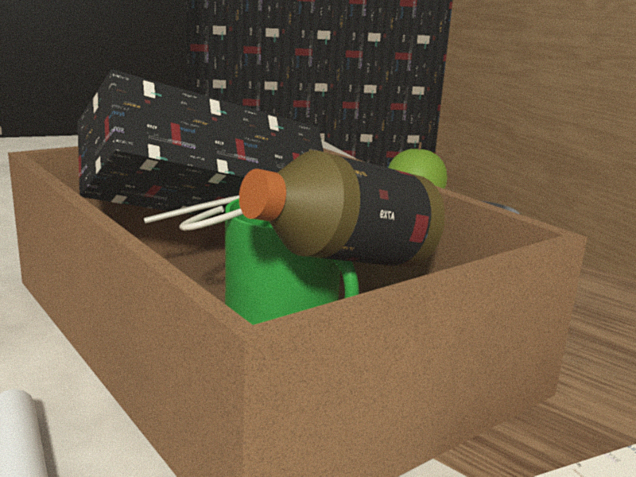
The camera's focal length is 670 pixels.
The box at column 177, row 145: less than 800 mm from camera? Answer yes or no. -> Yes
What's the camera's distance to the bottle at column 347, row 210? -> The depth is 407 mm.
Let me know how far beyond the spot at column 398, row 428 the spot at column 615, row 36 sits along the viewing direction. -> Close to 646 mm.
Check whether the spot at column 100, row 343 lies at a greater depth than the spot at column 211, row 145. Answer yes or no. -> No
Given the spot at column 370, row 455 and the spot at column 60, row 302, return the one farther from the camera. -> The spot at column 60, row 302 is further.
From this vantage point, how far off is the spot at column 125, row 362? -> 418 mm, roughly.
